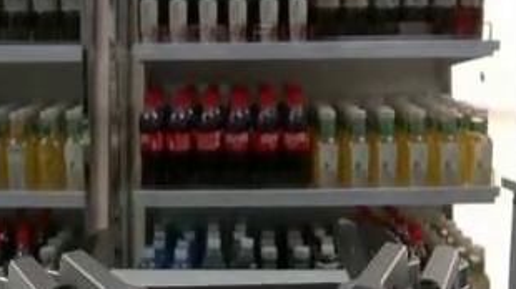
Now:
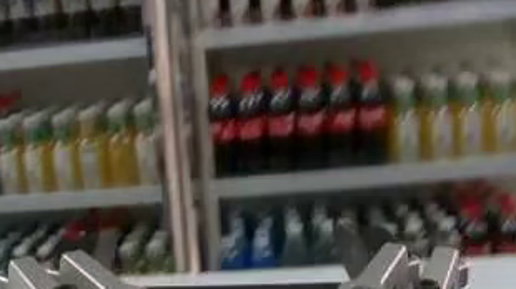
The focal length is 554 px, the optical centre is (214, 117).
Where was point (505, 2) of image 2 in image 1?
[425, 43]
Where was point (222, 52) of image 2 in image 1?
[158, 65]
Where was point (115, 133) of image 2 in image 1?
[45, 136]
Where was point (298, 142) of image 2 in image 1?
[224, 158]
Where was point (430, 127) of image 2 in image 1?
[349, 154]
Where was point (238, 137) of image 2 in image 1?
[167, 149]
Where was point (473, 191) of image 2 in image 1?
[386, 219]
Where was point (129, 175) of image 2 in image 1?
[55, 178]
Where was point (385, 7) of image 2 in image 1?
[315, 37]
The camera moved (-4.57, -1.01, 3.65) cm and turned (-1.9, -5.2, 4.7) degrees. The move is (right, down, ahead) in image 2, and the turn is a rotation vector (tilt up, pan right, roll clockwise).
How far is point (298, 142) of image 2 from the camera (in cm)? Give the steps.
Same point in image 1: (224, 158)
Lens distortion: small
With the camera's turn undone = (224, 158) rotated by (1.9, 5.2, -4.7) degrees = (277, 137)
Parallax in x = 277 - 298 = -21 px
Pixels from centre = 277 - 214 = 63 px
Depth = (focal length × move right - pixels from centre × move ahead) / parallax = (554 × (-4.57) - 63 × 3.65) / (-21) = (-2531.78 - 229.95) / (-21) = -2761.73 / (-21) = 131.5 cm
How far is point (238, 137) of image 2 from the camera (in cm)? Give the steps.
Same point in image 1: (167, 149)
Lens distortion: small
With the camera's turn undone = (167, 149) rotated by (1.9, 5.2, -4.7) degrees = (219, 132)
Parallax in x = 219 - 238 = -19 px
Pixels from centre = 219 - 214 = 5 px
Depth = (focal length × move right - pixels from centre × move ahead) / parallax = (554 × (-4.57) - 5 × 3.65) / (-19) = (-2531.78 - 18.25) / (-19) = -2550.03 / (-19) = 134.2 cm
